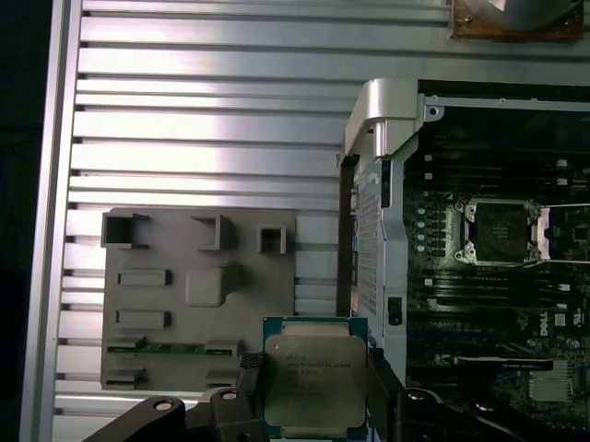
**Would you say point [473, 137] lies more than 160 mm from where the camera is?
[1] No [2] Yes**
2

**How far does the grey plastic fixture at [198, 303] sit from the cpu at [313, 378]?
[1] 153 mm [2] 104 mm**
1

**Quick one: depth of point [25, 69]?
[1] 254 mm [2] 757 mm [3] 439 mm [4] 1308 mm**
4

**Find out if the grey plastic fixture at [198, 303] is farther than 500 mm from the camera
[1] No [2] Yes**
1

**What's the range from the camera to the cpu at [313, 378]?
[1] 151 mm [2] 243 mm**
1

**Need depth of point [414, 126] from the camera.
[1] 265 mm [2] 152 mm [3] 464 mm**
1

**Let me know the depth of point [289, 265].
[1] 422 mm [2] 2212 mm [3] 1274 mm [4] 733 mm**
1

